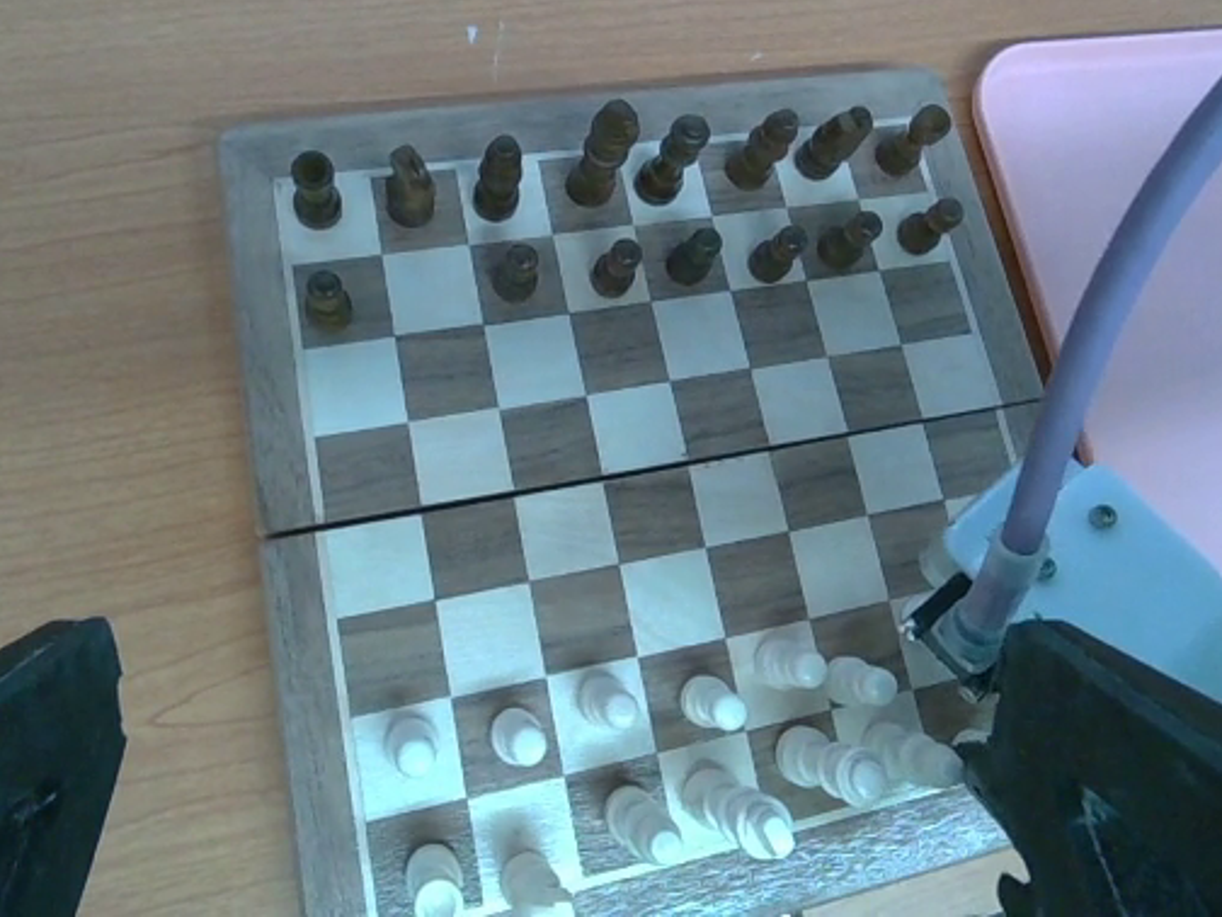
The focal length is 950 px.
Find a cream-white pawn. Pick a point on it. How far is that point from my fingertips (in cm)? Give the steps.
Where the fingertips would meet: pixel (558, 681), depth: about 9.5 cm
Cream-white pawn: pixel (811, 758), depth: about 29.0 cm
Forward = object depth - fingertip depth = 29.0 - 9.5 = 19.5 cm
Right of the fingertips: about 7.9 cm
Down from the fingertips: about 9.5 cm
Total distance = sqrt(forward^2 + right^2 + down^2) = sqrt(19.5^2 + 7.9^2 + 9.5^2) = 23.1 cm
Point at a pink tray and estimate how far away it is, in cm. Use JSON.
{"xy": [1215, 413], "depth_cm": 39.4}
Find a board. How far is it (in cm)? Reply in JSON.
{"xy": [515, 498], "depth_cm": 31.4}
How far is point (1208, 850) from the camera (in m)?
0.065
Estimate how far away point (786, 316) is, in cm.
34.8
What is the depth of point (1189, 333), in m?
0.403
